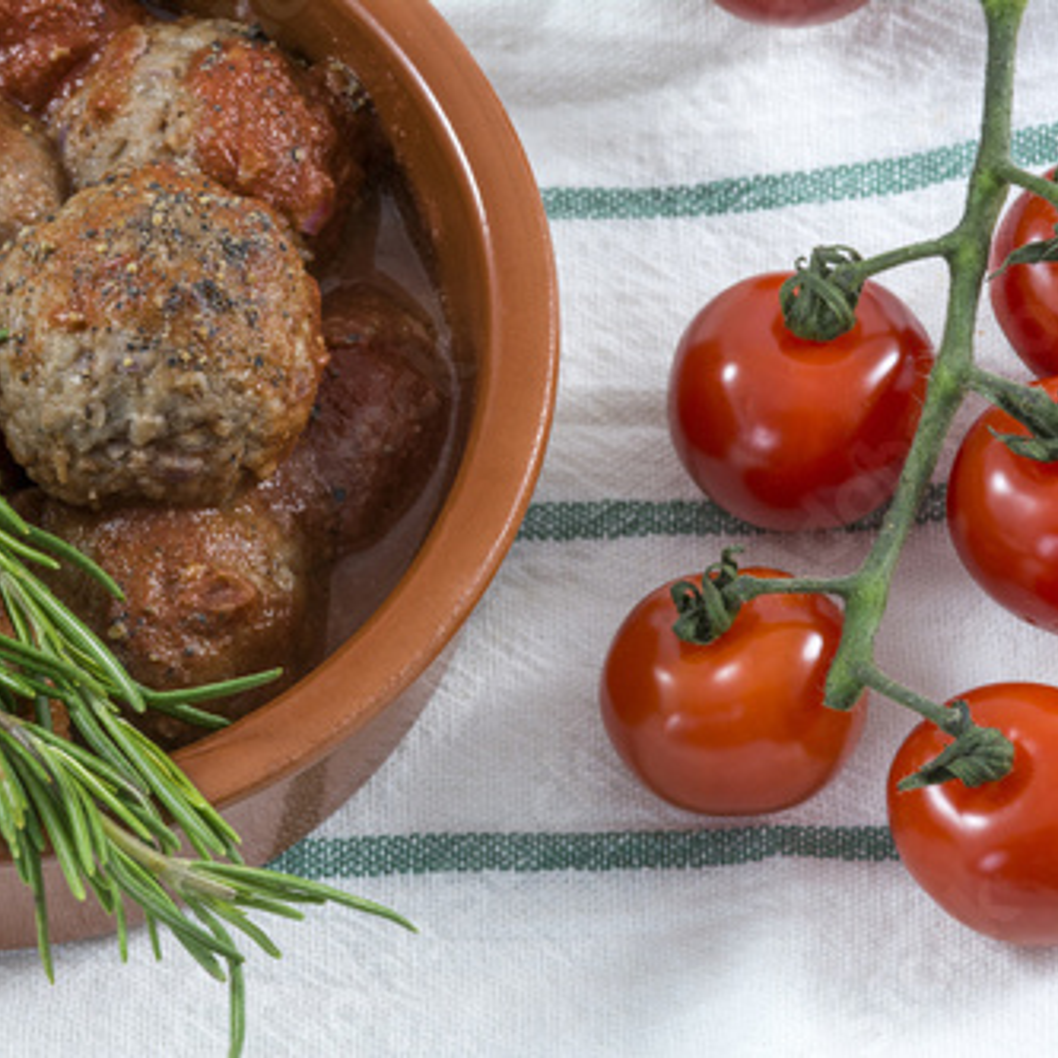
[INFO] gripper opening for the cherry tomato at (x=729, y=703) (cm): 3.0
